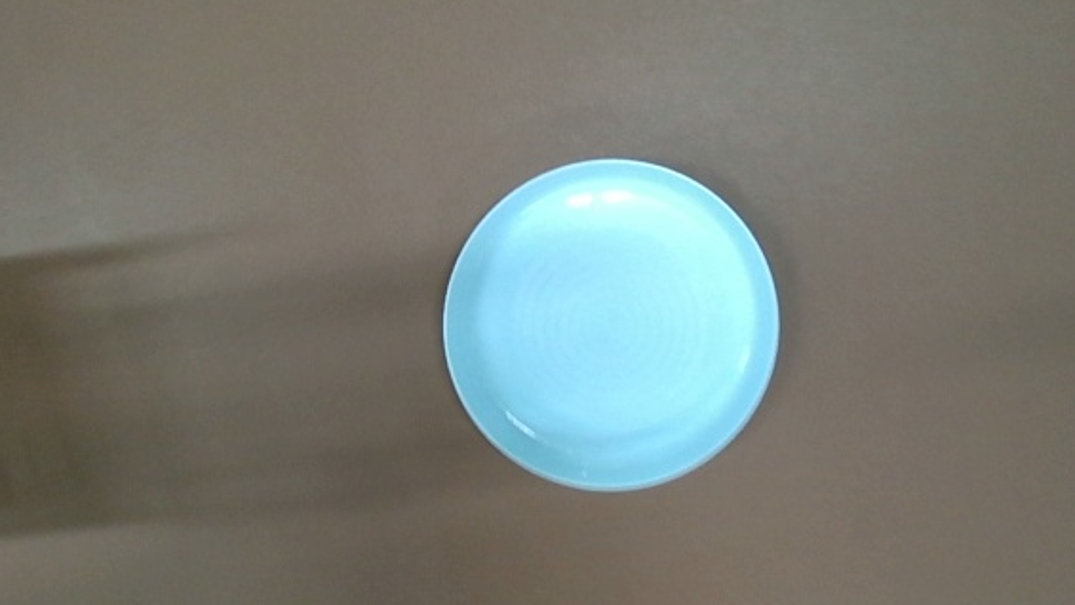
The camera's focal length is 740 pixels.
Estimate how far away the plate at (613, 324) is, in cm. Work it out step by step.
Physical size ~ 18.7 cm
Edges: (444, 325), (779, 325)
Size in the image = 779 - 444 = 335 px
Distance from the camera = focal length * physical size / size in the image = 740 * 18.7 / 335 = 41.3 cm
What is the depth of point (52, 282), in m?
0.430
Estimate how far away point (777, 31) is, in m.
0.380
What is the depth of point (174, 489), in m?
0.461
